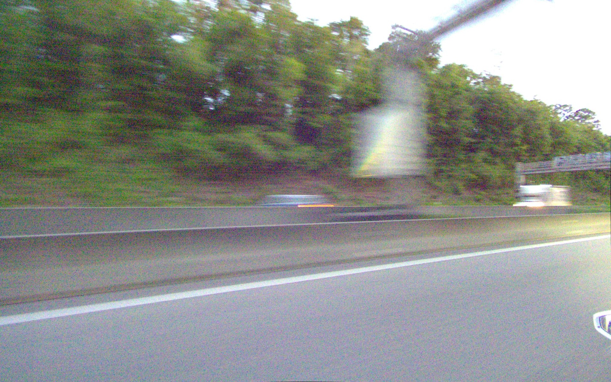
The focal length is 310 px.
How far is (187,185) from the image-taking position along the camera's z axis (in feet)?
99.0

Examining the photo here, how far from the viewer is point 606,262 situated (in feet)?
23.8

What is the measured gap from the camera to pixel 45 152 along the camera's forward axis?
25.4m

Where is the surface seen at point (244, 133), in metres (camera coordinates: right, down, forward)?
(-6.90, -6.33, 34.42)

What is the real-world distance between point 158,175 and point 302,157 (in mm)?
17010

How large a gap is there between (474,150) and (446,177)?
10.4m

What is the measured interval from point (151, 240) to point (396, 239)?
5488 millimetres

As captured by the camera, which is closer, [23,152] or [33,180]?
[33,180]

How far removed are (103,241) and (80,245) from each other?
0.95 feet

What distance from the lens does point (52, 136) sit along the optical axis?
25762mm

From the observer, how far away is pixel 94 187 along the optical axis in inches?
989

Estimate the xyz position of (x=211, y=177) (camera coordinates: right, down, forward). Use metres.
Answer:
(-10.17, -1.58, 33.11)

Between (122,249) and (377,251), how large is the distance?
5076 mm

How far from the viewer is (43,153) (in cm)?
2575

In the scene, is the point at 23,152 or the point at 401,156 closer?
the point at 401,156

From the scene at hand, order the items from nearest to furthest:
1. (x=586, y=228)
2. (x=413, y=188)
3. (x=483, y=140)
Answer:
(x=586, y=228), (x=413, y=188), (x=483, y=140)

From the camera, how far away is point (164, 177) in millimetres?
29300

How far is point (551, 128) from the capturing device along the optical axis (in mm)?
78229

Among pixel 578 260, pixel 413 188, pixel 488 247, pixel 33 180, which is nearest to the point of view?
pixel 578 260

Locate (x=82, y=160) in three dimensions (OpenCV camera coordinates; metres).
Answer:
(-19.20, -2.71, 26.74)

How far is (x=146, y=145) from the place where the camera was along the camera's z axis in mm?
34157

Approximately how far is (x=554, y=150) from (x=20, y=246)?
9628 cm

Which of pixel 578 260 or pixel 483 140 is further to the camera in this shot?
pixel 483 140
